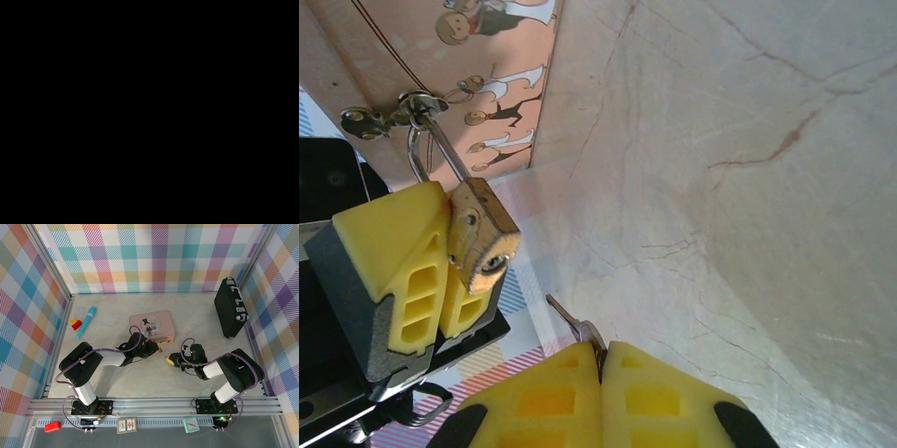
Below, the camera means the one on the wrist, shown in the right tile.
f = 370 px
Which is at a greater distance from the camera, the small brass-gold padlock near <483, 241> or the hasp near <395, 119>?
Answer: the hasp
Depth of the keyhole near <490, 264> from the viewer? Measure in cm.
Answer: 12.1 cm
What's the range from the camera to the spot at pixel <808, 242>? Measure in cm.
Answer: 6.7 cm
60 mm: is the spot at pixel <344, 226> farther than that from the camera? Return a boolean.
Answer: true
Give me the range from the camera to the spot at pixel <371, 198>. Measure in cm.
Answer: 19.6 cm
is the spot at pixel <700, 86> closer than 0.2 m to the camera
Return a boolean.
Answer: true
